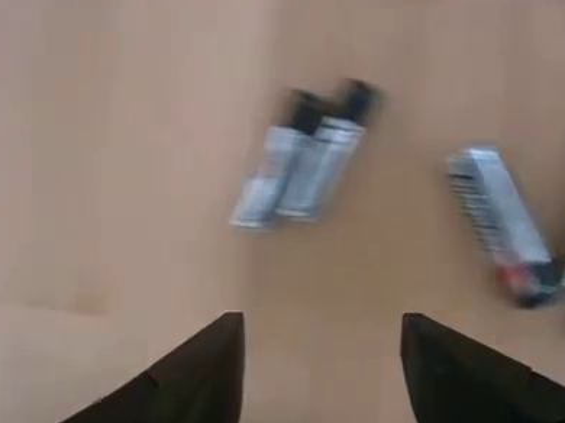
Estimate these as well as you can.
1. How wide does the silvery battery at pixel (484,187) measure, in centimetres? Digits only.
1.5
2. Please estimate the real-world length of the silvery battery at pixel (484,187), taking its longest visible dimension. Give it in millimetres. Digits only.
49
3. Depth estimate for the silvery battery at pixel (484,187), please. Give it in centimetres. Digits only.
12.7
